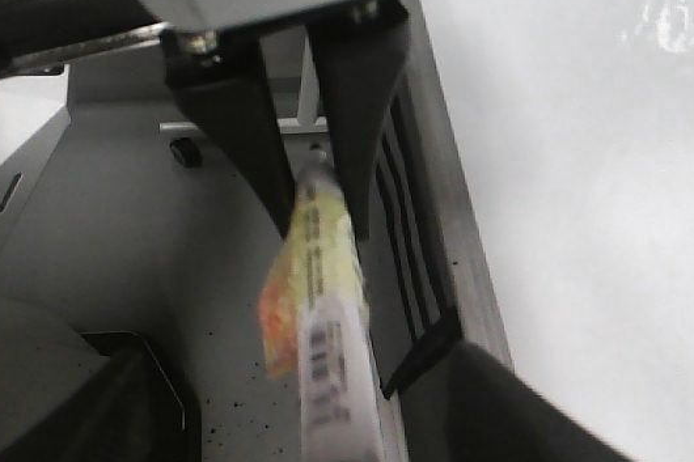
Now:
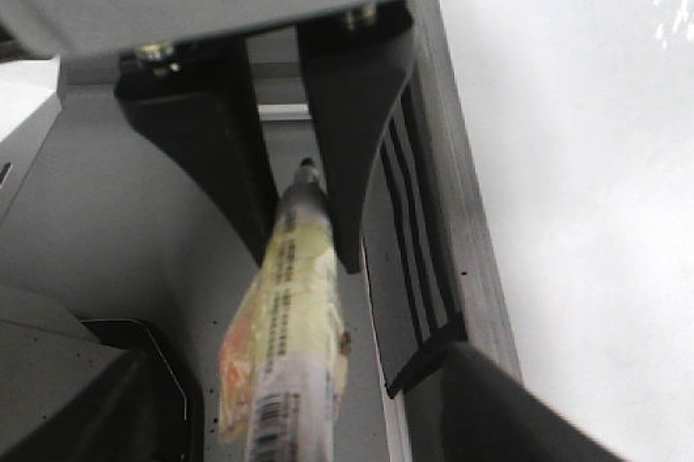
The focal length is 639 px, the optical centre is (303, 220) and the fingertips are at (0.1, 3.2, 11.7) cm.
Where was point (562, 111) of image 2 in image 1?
[539, 110]
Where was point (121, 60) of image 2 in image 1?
[165, 58]
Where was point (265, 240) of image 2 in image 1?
[289, 210]
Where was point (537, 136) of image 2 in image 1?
[517, 133]
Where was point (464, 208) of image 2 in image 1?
[453, 201]
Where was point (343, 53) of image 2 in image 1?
[352, 42]
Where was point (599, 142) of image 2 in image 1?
[573, 137]
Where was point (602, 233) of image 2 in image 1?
[579, 220]
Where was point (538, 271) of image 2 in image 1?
[523, 258]
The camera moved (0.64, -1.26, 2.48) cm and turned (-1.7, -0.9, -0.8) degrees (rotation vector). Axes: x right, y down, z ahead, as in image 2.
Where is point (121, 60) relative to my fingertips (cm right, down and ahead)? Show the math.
In image 1: (165, 58)
Lens distortion: small
Corrected for the turn = (165, 58) rotated by (1.7, 0.9, 0.8) degrees = (177, 36)
Shift in x = 177 - 121 = 56 px
Pixels from centre = 177 - 303 = -126 px
Depth = (focal length * move right - pixels from centre * move ahead) / shift = (639 * 0.64 - (-126) * 2.48) / 56 = (408.96 - (-312.48)) / 56 = 721.44 / 56 = 12.9 cm
Right of the camera = (x - centre x) * depth / focal length = (121 - 303) * 12.9 / 639 = -3.7 cm
Down from the camera = (y - centre y) * depth / focal length = (60 - 220) * 12.9 / 639 = -3.2 cm
Offset = (right, down, depth) - fingertips = (-3.7, -3.2, 12.9) - (0.1, 3.2, 11.7) = (-3.8, -6.4, 1.2) cm
Between the fingers? no
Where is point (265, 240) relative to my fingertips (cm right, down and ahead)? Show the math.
In image 1: (289, 210)
Lens distortion: small
Corrected for the turn = (289, 210) rotated by (1.7, 0.9, 0.8) degrees = (299, 191)
Shift in y = 191 - 240 = -49 px
Pixels from centre = 191 - 220 = -29 px
Depth = (focal length * move down - pixels from centre * move ahead) / shift = (639 * (-1.26) - (-29) * 2.48) / (-49) = (-805.14 - (-71.92)) / (-49) = -733.22 / (-49) = 15.0 cm
Right of the camera = (x - centre x) * depth / focal length = (265 - 303) * 15.0 / 639 = -0.9 cm
Down from the camera = (y - centre y) * depth / focal length = (240 - 220) * 15.0 / 639 = 0.5 cm
Offset = (right, down, depth) - fingertips = (-0.9, 0.5, 15.0) - (0.1, 3.2, 11.7) = (-1.0, -2.7, 3.3) cm
Between the fingers? no
